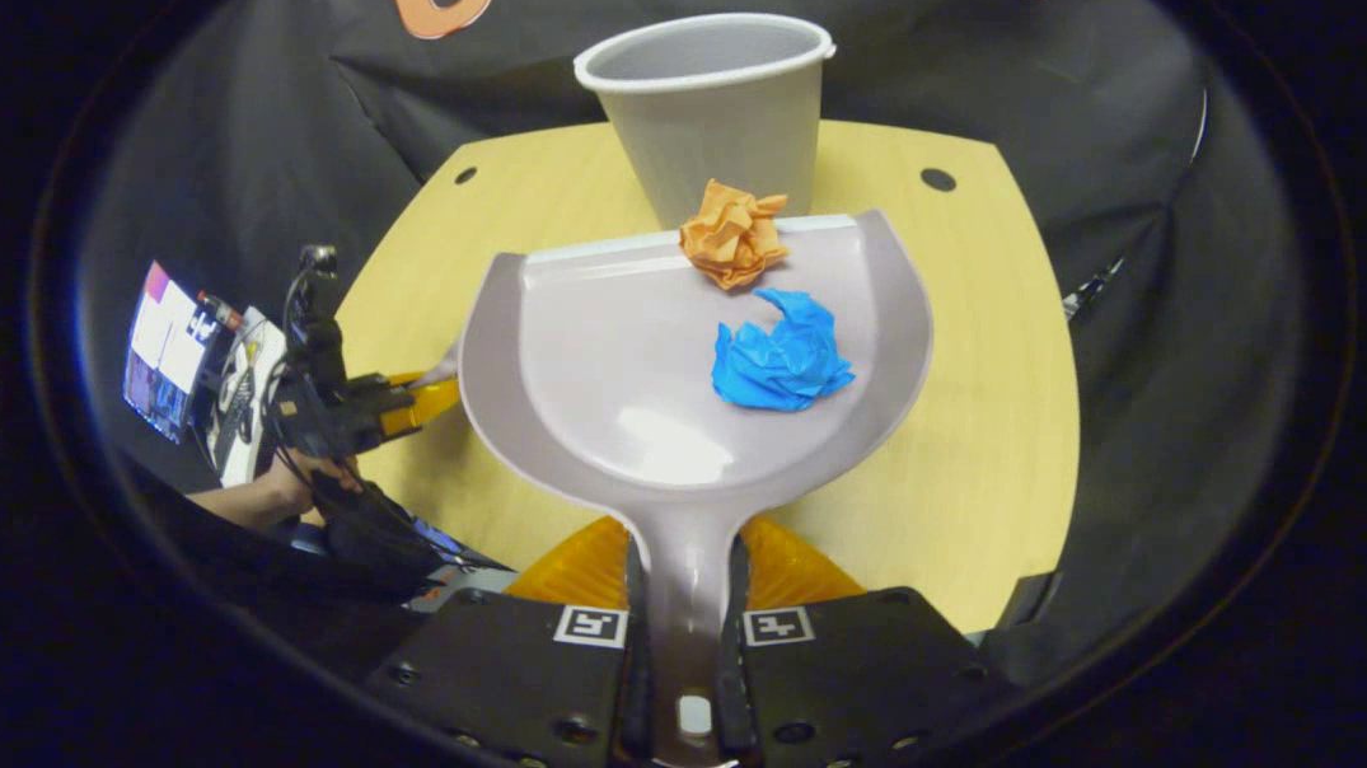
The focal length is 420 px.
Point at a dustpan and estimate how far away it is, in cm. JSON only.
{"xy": [633, 387], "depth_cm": 17.4}
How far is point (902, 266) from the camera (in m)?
0.154
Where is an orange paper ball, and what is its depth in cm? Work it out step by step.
Pixel: (734, 233)
Opposite edges: (679, 226), (786, 249)
Size in pixels = sqrt((786 - 679)^2 + (249 - 226)^2) = 109 px
Real size ≈ 4.9 cm
Distance from the camera = focal length * real size / size in pixels = 420 * 4.9 / 109 = 18.9 cm
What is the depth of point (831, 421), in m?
0.154
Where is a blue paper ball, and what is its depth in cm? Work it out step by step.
Pixel: (781, 352)
Opposite edges: (715, 345), (841, 354)
Size in pixels = sqrt((841 - 715)^2 + (354 - 345)^2) = 126 px
Real size ≈ 5.0 cm
Distance from the camera = focal length * real size / size in pixels = 420 * 5.0 / 126 = 16.7 cm
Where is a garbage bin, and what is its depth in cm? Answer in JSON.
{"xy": [707, 107], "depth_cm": 25.5}
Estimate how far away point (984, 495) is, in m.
0.257
